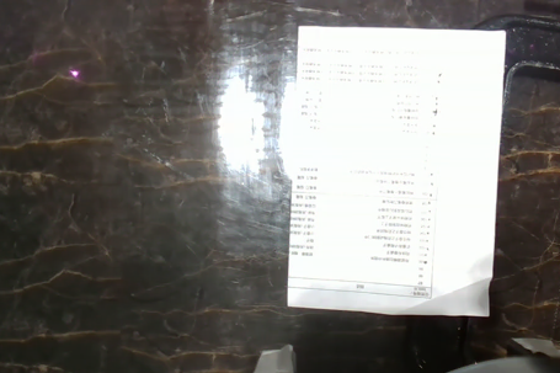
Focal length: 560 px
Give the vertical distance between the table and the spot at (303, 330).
about 0.0 centimetres

